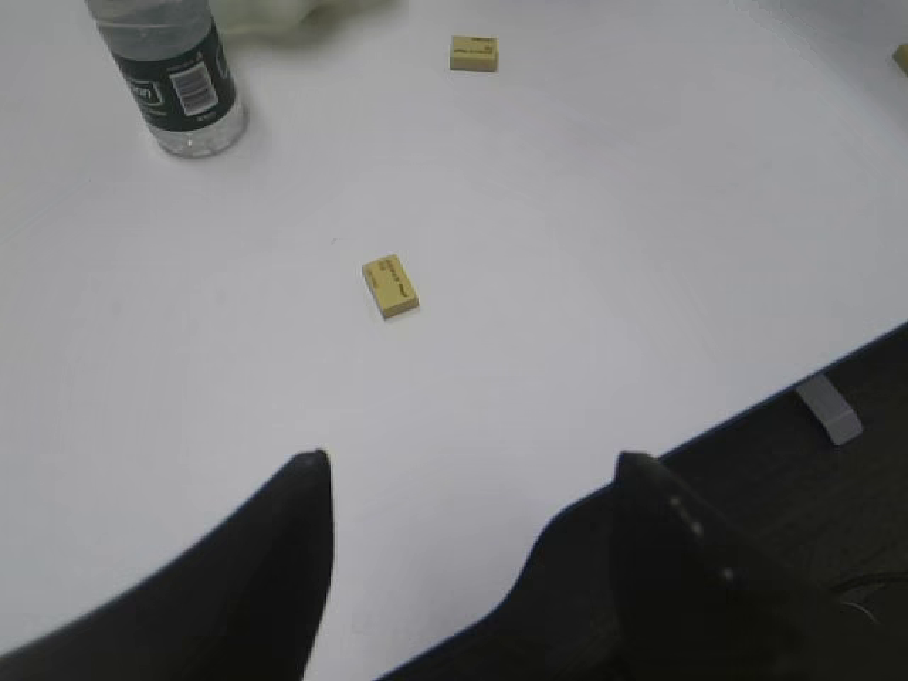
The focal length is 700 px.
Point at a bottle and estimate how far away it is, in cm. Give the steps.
Pixel: (162, 41)
Opposite edges: (130, 87), (218, 43)
Size in the image = sqrt((218 - 130)^2 + (87 - 43)^2) = 98 px
Real size ≈ 5.5 cm
Depth = focal length * real size / size in the image = 700 * 5.5 / 98 = 39.3 cm
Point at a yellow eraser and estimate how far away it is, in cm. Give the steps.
Pixel: (386, 277)
Opposite edges: (378, 260), (402, 311)
Size in the image = sqrt((402 - 378)^2 + (311 - 260)^2) = 56 px
Real size ≈ 3.3 cm
Depth = focal length * real size / size in the image = 700 * 3.3 / 56 = 41.2 cm
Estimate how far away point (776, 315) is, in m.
0.39
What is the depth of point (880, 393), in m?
1.25
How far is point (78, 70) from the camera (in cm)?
47.9
